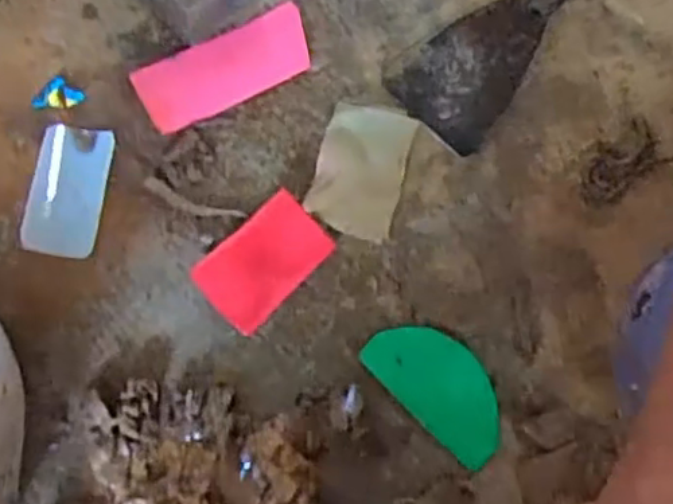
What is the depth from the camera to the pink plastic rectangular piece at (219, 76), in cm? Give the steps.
Opposite edges: (144, 108), (306, 34)
Actual size parallel to the image plane ≈ 11.0 cm
Size in the image = √((306 - 144)² + (108 - 34)²) = 178 px
Focal length ≈ 820 px
Distance = focal length × actual size / size in the image = 820 × 11.0 / 178 = 50.7 cm
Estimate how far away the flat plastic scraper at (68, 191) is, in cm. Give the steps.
Opposite edges: (80, 128), (53, 256)
Actual size parallel to the image plane ≈ 7.6 cm
Size in the image = √((80 - 53)² + (256 - 128)²) = 131 px
Distance = focal length × actual size / size in the image = 820 × 7.6 / 131 = 47.6 cm
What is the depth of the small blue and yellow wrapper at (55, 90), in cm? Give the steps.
Opposite edges: (32, 99), (85, 98)
Actual size parallel to the image plane ≈ 3.2 cm
Size in the image = √((85 - 32)² + (99 - 98)²) = 53 px
Distance = focal length × actual size / size in the image = 820 × 3.2 / 53 = 49.5 cm
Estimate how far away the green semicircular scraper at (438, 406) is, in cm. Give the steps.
Opposite edges: (376, 333), (496, 452)
Actual size parallel to the image plane ≈ 9.3 cm
Size in the image = √((496 - 376)² + (452 - 333)²) = 169 px
Distance = focal length × actual size / size in the image = 820 × 9.3 / 169 = 45.1 cm
